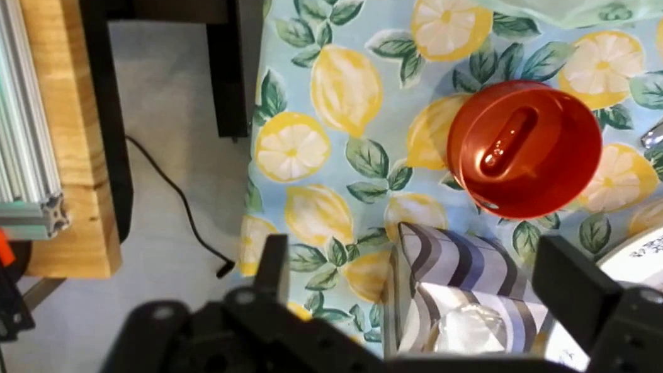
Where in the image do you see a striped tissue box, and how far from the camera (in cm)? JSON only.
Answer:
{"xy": [459, 261], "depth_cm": 42.3}

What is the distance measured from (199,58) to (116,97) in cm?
74.8

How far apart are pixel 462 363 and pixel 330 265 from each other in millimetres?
428

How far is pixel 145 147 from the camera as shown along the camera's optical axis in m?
1.267

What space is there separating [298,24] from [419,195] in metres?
0.209

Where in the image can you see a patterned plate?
(636, 255)

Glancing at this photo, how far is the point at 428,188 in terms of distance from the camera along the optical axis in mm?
484

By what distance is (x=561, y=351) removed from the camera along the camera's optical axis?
508 millimetres

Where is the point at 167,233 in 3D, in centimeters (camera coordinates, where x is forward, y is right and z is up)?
(134.7, -47.9, -13.8)

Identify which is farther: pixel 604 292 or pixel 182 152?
pixel 182 152

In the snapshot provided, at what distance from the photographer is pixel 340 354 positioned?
87 millimetres

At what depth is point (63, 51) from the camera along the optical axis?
0.394 metres

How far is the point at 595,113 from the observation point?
457 millimetres

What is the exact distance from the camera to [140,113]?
1237mm

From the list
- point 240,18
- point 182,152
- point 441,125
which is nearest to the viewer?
point 441,125

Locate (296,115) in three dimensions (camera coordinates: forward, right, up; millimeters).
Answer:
(466, -35, 71)

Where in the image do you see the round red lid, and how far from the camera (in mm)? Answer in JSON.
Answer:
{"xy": [560, 154], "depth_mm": 442}

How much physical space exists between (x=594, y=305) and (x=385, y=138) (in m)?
0.353

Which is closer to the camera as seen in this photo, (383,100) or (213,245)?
(383,100)

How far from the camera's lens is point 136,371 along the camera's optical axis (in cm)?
8.8
